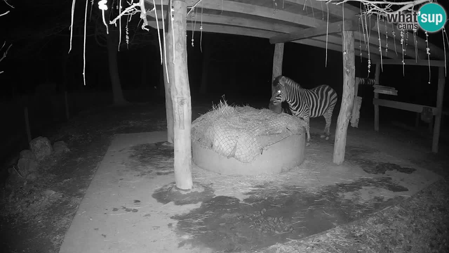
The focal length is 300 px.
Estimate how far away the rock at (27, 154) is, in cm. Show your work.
Opposite edges: (19, 156), (34, 157)
Real size ≈ 31.4 cm
Size in the image = √((34 - 19)² + (157 - 156)²) = 15 px
Depth = focal length × real size / size in the image = 300 × 31.4 / 15 = 628.0 cm
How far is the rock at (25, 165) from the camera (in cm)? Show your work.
Opposite edges: (17, 165), (37, 165)
Real size ≈ 37.9 cm
Size in the image = 37 - 17 = 20 px
Depth = focal length × real size / size in the image = 300 × 37.9 / 20 = 568.5 cm
